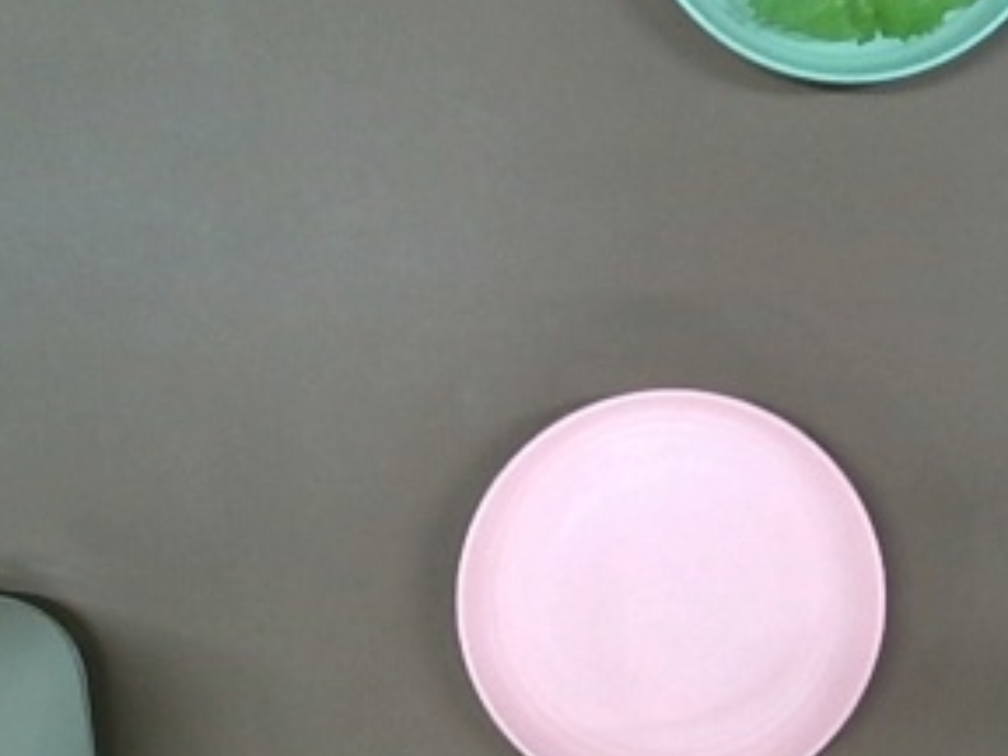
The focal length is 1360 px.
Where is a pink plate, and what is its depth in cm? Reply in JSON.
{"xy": [673, 582], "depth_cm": 64.6}
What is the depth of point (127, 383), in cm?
63.3
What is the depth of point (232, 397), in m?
0.635
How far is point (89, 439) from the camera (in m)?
0.637
